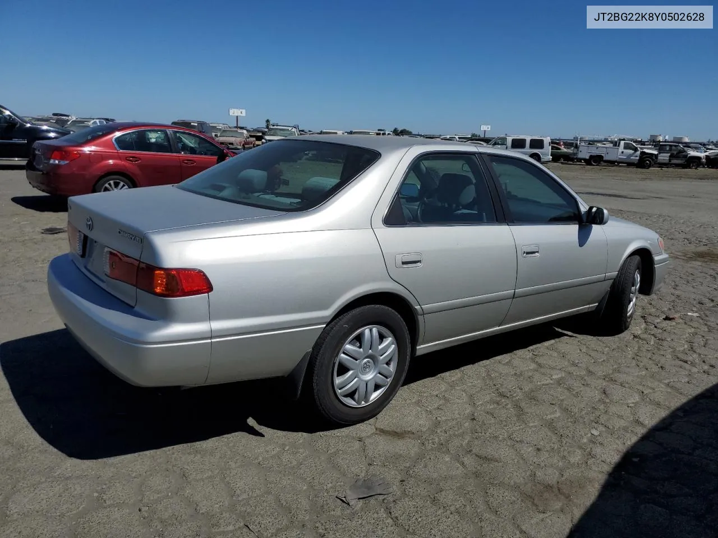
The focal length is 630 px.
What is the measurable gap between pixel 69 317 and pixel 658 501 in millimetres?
3033

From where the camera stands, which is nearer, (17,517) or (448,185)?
(17,517)

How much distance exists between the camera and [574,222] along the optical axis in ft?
15.1

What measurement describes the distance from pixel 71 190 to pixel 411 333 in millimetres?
7259

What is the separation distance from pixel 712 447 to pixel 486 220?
181 centimetres

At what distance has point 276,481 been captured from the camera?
2908mm

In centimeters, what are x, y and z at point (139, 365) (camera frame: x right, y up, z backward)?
(-95, -42, -272)

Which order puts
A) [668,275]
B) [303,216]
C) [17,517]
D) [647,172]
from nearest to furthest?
[17,517] < [303,216] < [668,275] < [647,172]

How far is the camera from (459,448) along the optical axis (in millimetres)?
3303

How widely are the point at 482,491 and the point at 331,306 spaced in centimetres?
113

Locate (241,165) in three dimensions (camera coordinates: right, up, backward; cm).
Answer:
(-76, 67, -404)

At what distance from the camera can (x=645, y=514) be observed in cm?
281

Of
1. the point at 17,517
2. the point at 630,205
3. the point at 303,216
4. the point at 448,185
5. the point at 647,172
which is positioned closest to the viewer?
the point at 17,517

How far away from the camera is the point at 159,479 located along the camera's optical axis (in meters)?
2.86

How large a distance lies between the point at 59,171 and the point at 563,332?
7.39 meters

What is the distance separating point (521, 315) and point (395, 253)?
1334mm

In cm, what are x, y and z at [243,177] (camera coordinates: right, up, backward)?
(-71, 56, -382)

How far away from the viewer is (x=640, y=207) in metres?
15.6

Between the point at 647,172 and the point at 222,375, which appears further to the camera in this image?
the point at 647,172

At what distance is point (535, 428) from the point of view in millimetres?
3568

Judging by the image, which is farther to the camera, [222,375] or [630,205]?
[630,205]

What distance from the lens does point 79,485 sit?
2781mm

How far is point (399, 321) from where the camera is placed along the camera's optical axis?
3439 mm
